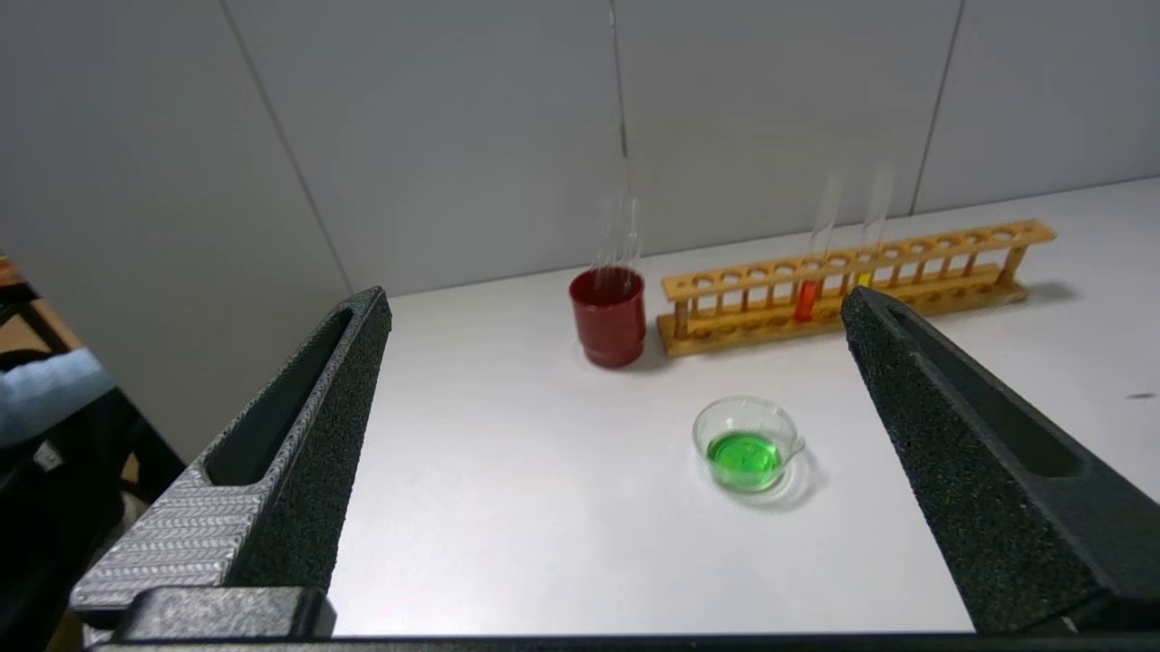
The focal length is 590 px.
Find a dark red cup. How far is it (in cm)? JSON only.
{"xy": [605, 291], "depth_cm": 65.7}
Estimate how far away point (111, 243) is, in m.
0.763
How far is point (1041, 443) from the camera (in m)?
0.078
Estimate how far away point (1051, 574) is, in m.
0.068
